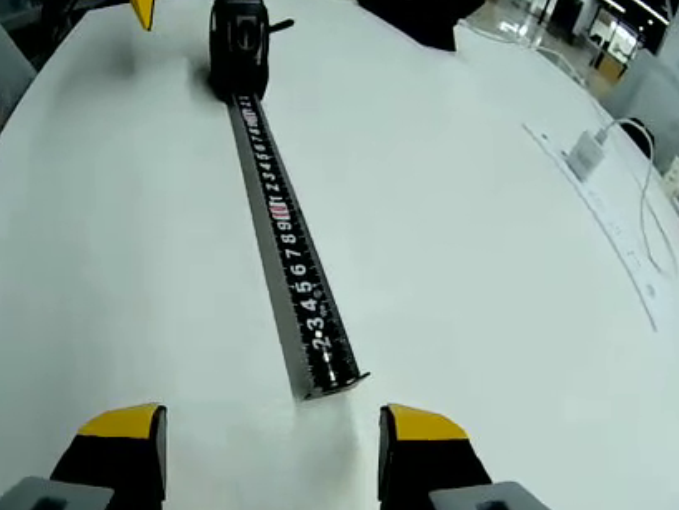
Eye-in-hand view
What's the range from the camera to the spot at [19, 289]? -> 133 mm
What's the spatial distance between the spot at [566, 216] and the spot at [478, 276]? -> 167 mm
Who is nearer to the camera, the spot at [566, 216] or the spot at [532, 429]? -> The spot at [532, 429]
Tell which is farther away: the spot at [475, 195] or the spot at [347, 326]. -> The spot at [475, 195]
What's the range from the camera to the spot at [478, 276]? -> 223 mm
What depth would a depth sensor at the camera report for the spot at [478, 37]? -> 650 mm
